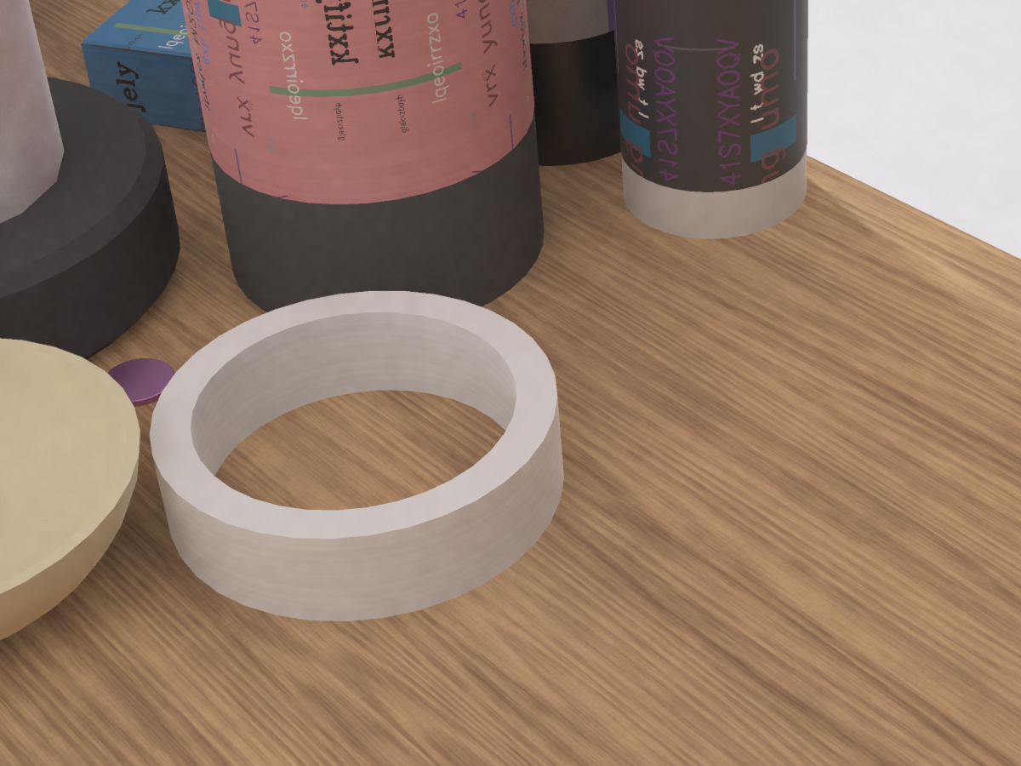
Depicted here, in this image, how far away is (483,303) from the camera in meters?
0.552

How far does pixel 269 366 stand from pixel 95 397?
0.046 m

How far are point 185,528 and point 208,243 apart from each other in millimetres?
144

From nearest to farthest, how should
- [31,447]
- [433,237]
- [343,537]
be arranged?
[343,537], [31,447], [433,237]

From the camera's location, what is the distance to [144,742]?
43.1cm

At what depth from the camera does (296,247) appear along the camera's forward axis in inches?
21.06

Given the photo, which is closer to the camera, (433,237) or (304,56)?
(304,56)

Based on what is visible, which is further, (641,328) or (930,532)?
(641,328)

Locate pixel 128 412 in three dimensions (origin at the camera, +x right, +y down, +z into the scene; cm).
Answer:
(-8.7, 0.7, 47.1)

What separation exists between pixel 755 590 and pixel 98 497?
6.00 inches

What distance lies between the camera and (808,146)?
2.040 metres

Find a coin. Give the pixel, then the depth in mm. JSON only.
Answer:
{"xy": [142, 379], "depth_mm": 533}

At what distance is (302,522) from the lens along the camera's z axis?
447mm

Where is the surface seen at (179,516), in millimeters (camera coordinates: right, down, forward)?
(-75, 30, 465)

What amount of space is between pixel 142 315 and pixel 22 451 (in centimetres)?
6.8

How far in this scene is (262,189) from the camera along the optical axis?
529 mm

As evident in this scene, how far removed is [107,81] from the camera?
64.4cm

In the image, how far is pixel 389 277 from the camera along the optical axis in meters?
0.536
